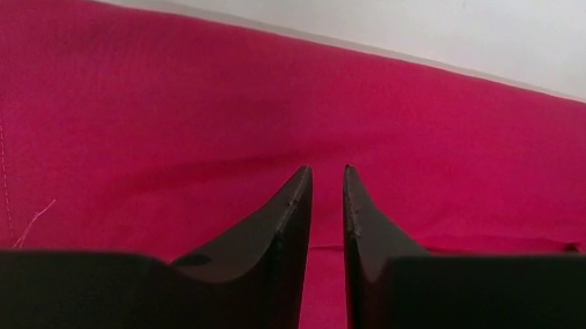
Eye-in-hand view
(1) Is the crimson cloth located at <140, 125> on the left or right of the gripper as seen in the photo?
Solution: Confirmed: left.
